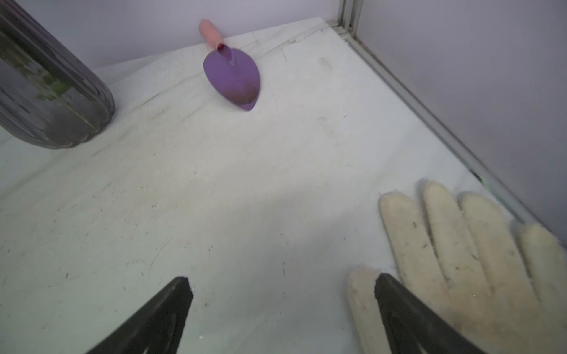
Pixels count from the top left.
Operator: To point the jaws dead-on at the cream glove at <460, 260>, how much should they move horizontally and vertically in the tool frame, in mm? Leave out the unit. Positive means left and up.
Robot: [-134, -34]
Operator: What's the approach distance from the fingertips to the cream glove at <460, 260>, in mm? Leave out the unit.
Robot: 44
